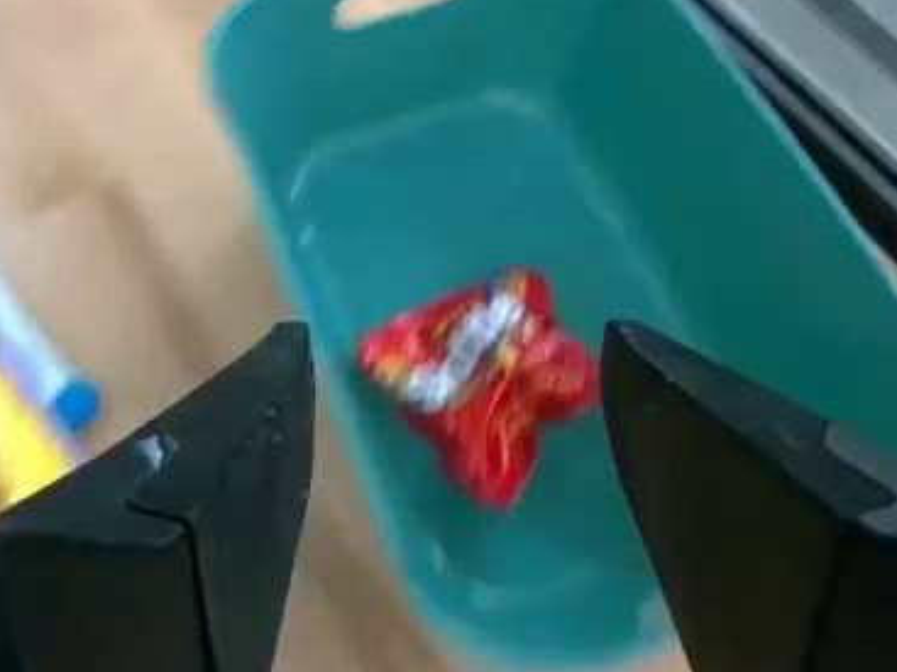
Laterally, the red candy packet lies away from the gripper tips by 1.5 centimeters to the right.
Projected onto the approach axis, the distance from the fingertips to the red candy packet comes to 12.3 centimeters.
